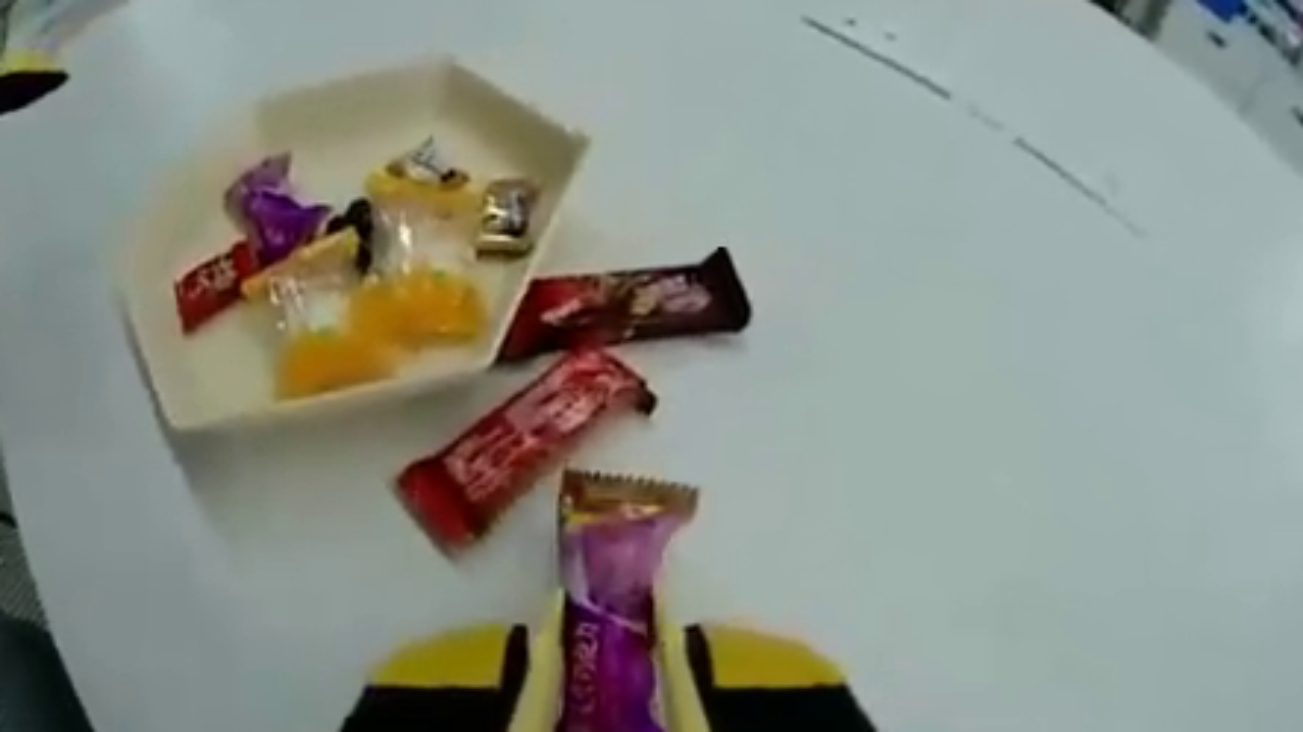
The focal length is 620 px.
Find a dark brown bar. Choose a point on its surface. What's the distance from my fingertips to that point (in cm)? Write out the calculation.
Where the fingertips would meet: pixel (662, 607), depth ≈ 12.8 cm
Dark brown bar: pixel (625, 301), depth ≈ 23.0 cm
Forward = object depth - fingertip depth = 23.0 - 12.8 = 10.2 cm
Right of the fingertips ≈ -0.6 cm
Down from the fingertips ≈ -7.6 cm
Distance = sqrt(forward^2 + right^2 + down^2) = sqrt(10.2^2 + (-0.6)^2 + (-7.6)^2) = 12.7 cm
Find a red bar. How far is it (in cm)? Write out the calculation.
Location: (522, 442)
Opposite edges: (419, 520), (626, 364)
Size in pixels = sqrt((626 - 419)^2 + (520 - 364)^2) = 259 px
True size ≈ 8.7 cm
Distance from the camera = focal length * true size / size in pixels = 620 * 8.7 / 259 = 20.8 cm
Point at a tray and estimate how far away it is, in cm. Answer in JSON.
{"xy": [172, 277], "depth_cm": 23.8}
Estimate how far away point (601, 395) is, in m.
0.208
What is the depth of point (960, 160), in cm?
31.3
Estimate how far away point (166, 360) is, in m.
0.203
